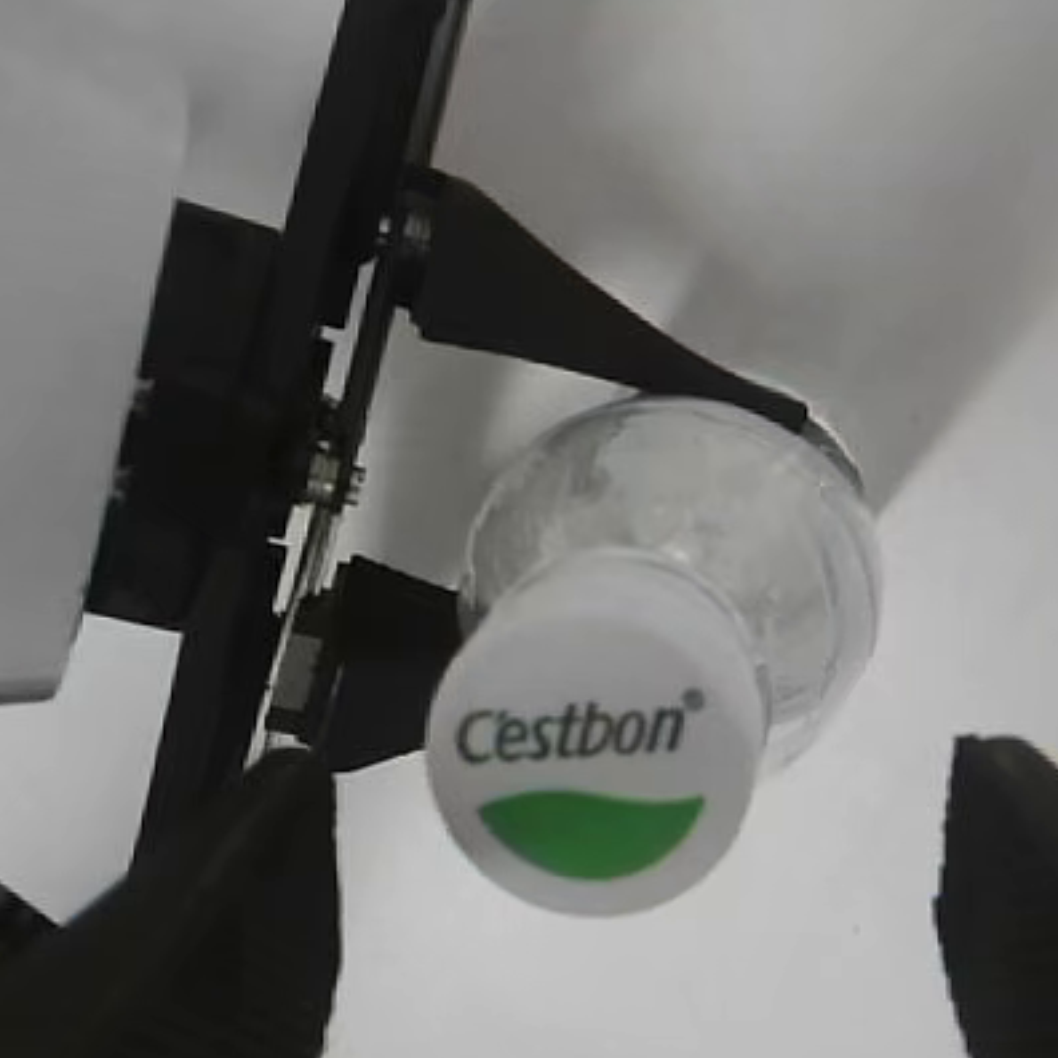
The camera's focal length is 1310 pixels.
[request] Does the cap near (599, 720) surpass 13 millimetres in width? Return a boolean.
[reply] true
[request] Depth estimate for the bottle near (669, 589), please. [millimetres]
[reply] around 129 millimetres
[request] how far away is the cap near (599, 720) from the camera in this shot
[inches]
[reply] around 4.8 inches
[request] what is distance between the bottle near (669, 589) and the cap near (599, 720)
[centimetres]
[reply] around 1.6 centimetres
